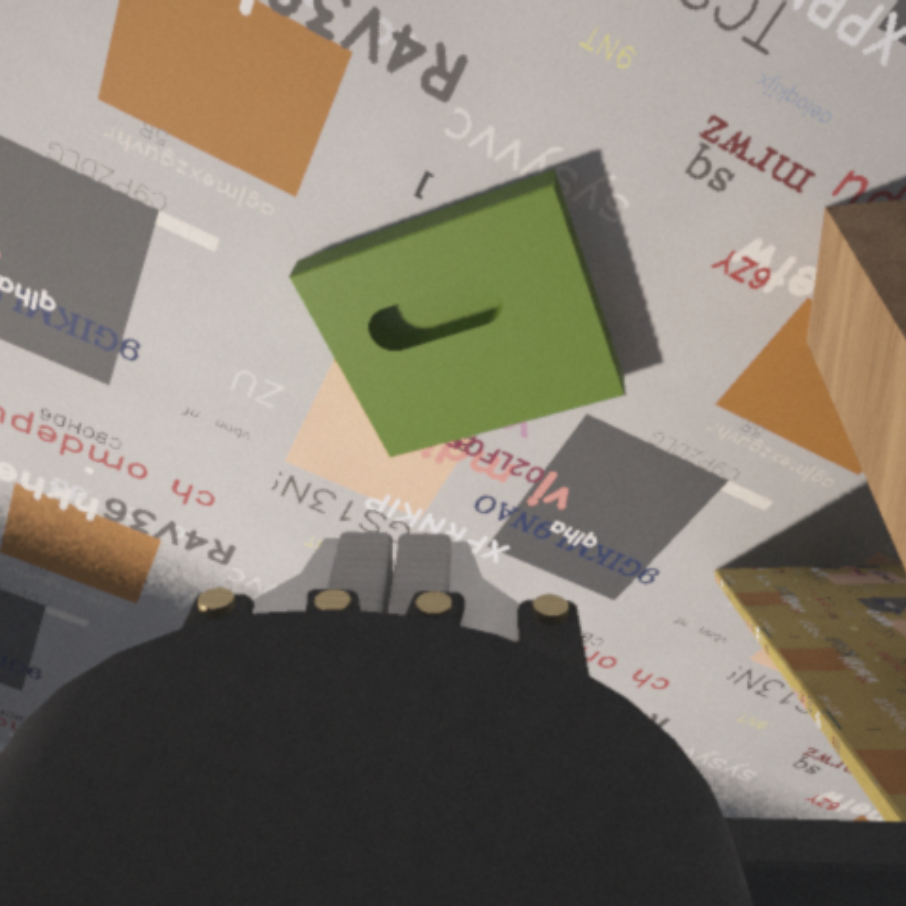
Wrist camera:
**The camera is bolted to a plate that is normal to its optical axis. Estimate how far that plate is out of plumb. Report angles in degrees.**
Around 51°

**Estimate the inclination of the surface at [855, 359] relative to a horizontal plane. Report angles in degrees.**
Around 90°

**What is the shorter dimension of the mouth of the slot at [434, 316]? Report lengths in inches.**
Around 0.5 in

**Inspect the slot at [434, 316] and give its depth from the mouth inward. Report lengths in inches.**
Around 0.3 in

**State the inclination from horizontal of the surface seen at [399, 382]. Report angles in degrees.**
Around 0°

